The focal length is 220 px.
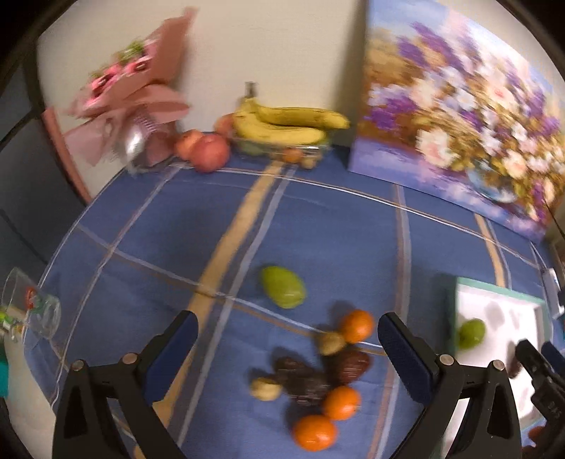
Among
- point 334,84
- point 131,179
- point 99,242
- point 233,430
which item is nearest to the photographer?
point 233,430

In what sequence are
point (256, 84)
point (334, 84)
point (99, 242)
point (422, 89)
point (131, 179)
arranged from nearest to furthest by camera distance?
point (422, 89), point (99, 242), point (334, 84), point (256, 84), point (131, 179)

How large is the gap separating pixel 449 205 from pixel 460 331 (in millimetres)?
261

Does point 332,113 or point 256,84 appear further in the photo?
point 256,84

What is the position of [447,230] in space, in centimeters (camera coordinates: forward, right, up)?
(29.0, 27.2, 2.9)

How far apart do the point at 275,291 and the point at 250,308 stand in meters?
0.040

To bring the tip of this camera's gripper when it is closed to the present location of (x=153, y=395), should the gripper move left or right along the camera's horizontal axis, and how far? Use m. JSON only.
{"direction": "left", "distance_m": 0.048}

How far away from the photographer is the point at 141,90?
225 mm

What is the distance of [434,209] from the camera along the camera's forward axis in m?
0.318

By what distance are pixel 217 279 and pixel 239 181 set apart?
0.612 ft

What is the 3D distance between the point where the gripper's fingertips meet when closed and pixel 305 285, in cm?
11.7

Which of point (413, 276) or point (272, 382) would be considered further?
point (413, 276)

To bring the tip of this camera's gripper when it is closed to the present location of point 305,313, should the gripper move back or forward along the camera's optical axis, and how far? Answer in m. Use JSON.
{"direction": "forward", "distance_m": 0.096}

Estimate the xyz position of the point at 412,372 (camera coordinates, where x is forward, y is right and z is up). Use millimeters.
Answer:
(65, 51, -50)

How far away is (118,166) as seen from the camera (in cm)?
43.0

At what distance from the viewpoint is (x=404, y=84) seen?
0.234 meters

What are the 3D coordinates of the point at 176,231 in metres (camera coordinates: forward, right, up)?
(0.293, -0.162, 0.025)

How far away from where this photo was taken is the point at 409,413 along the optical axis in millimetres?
152

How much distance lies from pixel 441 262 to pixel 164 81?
556mm

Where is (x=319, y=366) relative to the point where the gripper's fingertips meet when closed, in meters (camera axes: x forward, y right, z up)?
(0.062, 0.034, -0.084)

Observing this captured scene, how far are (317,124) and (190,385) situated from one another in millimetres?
423

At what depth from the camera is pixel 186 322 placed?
0.091 meters

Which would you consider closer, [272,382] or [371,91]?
[272,382]

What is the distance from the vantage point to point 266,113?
0.350 m

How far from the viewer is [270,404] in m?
0.170

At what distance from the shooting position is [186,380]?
0.179m

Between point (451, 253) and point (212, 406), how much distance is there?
1.232ft
